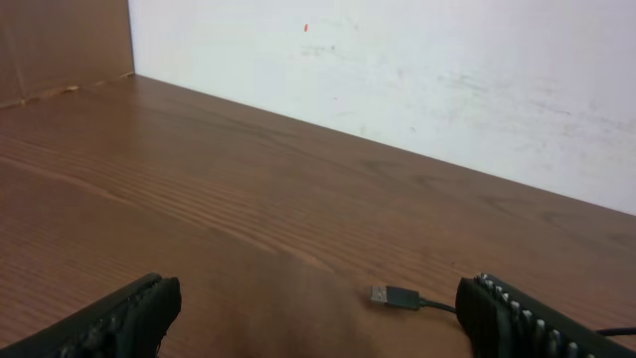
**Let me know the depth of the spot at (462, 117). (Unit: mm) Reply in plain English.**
The depth of the spot at (462, 117) is 555 mm.

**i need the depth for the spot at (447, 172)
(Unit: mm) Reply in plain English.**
Along the camera's viewing axis, the spot at (447, 172) is 565 mm out.

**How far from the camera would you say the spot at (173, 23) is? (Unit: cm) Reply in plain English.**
The distance between the lens and the spot at (173, 23) is 59.5 cm.

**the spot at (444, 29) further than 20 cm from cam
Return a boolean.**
True

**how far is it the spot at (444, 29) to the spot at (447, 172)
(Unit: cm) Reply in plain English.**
As the crow flies, the spot at (444, 29) to the spot at (447, 172) is 23.3 cm.

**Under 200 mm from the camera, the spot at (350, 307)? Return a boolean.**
False

